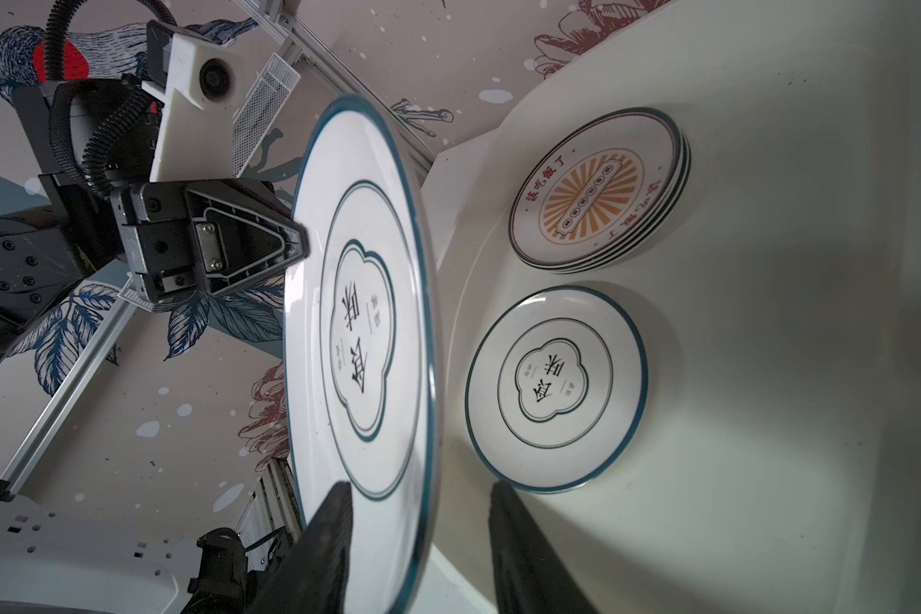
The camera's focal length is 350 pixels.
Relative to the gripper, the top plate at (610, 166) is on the right.
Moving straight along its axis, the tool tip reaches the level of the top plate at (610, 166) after 32.0 cm.
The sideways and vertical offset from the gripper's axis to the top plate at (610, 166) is 20.4 cm right and 3.6 cm up.
